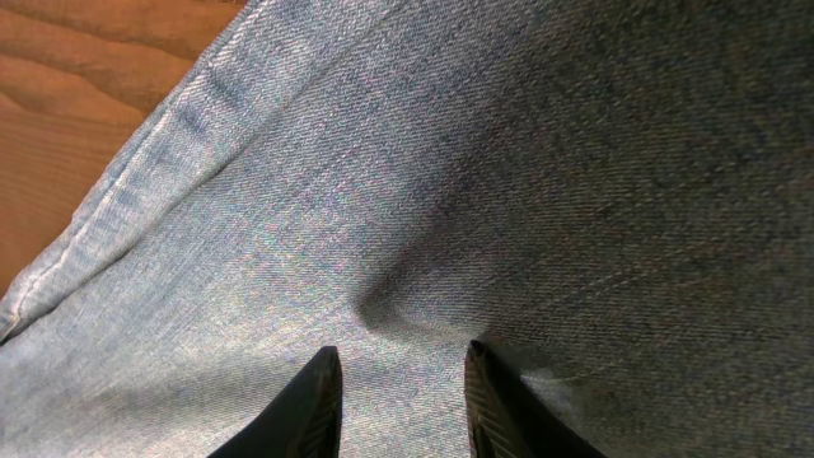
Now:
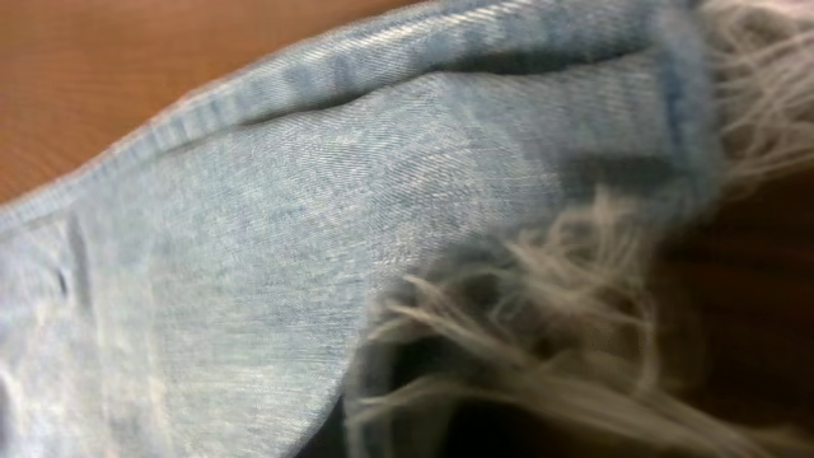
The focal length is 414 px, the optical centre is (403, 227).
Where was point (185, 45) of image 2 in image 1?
out of view
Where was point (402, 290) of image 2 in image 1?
out of view
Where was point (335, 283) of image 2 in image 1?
out of view
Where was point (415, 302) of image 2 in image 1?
out of view
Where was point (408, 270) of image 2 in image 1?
out of view
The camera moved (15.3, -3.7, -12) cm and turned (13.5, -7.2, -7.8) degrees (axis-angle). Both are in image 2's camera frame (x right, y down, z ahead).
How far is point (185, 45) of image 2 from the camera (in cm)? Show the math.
In image 1: out of view, so can't triangulate
Estimated depth: about 16.2 cm
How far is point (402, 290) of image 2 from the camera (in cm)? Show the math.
In image 1: out of view, so can't triangulate
Estimated depth: about 10.2 cm
